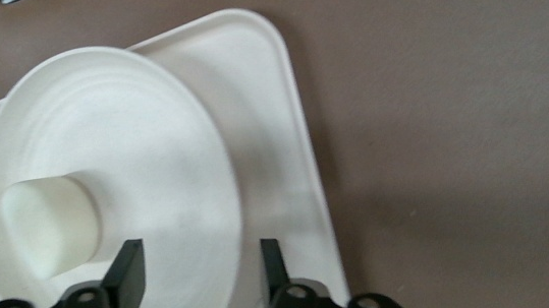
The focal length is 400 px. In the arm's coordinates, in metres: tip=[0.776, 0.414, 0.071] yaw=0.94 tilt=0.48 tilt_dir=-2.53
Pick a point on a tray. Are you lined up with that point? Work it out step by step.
Tray: pixel (229, 57)
Spot straight below the gripper: (254, 225)
Offset right in the image ≈ -0.013 m
Offset up in the image ≈ 0.094 m
Image right, in the arm's axes = (cos(yaw), sin(yaw)) = (cos(0.94), sin(0.94)) = (0.590, 0.808)
Image up, in the arm's axes = (-sin(yaw), cos(yaw)) = (-0.808, 0.590)
Move = offset right · image right + offset up · image up = -0.013 · (0.590, 0.808) + 0.094 · (-0.808, 0.590) = (-0.084, 0.045) m
New position = tip + move = (0.776, 0.414) + (-0.084, 0.045) = (0.692, 0.459) m
Length of the move = √((-0.084)² + 0.045²) = 0.095 m
Lined up (within 0.02 m)? 0.095 ≥ 0.02, so no
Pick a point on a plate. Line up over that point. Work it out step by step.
Plate: pixel (100, 118)
Spot straight below the gripper: (254, 225)
Offset right in the image ≈ -0.108 m
Offset up in the image ≈ 0.061 m
Image right, in the arm's axes = (cos(yaw), sin(yaw)) = (cos(0.94), sin(0.94)) = (0.590, 0.808)
Image up, in the arm's axes = (-sin(yaw), cos(yaw)) = (-0.808, 0.590)
Move = offset right · image right + offset up · image up = -0.108 · (0.590, 0.808) + 0.061 · (-0.808, 0.590) = (-0.113, -0.051) m
New position = tip + move = (0.776, 0.414) + (-0.113, -0.051) = (0.663, 0.363) m
Length of the move = √((-0.113)² + (-0.051)²) = 0.124 m
Lined up before moving (within 0.02 m)? 0.124 ≥ 0.02, so no
